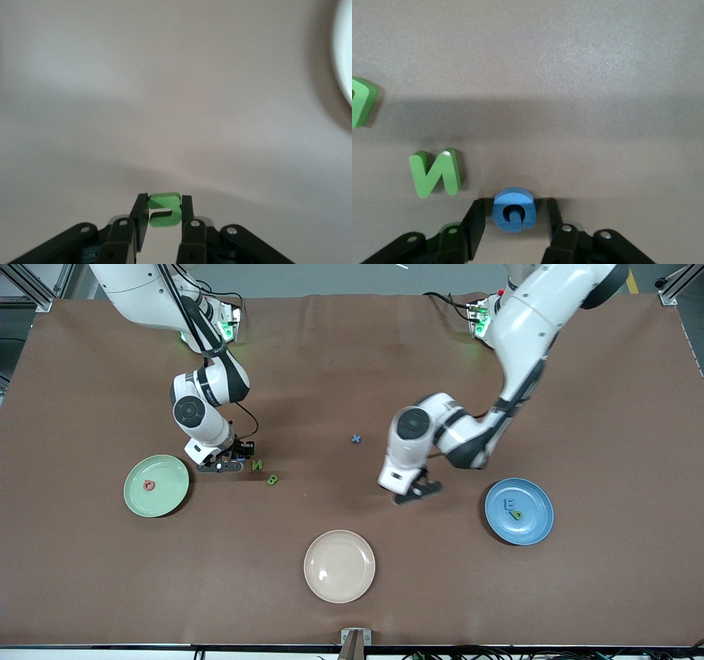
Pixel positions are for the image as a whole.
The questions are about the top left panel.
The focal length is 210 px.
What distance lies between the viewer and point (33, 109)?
219 millimetres

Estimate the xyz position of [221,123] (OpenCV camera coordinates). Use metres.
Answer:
(0.043, -0.011, 0.213)

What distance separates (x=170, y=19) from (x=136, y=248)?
19.9 centimetres

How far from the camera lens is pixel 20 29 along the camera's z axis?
214 millimetres

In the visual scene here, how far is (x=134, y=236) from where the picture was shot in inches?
4.32

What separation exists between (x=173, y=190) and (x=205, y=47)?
146 mm

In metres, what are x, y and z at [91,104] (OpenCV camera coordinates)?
(-0.088, -0.030, 0.216)

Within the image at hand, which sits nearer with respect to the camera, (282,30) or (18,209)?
(282,30)

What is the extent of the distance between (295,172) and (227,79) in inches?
4.58

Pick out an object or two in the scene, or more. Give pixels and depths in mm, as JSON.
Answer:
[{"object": "small green letter", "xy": [174, 211], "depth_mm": 143}]

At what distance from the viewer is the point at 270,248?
0.097 m

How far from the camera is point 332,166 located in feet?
0.697

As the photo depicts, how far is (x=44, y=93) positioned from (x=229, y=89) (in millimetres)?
189

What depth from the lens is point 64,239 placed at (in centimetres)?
10.1

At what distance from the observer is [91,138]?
0.717 ft

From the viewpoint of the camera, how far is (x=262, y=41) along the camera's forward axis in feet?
0.676
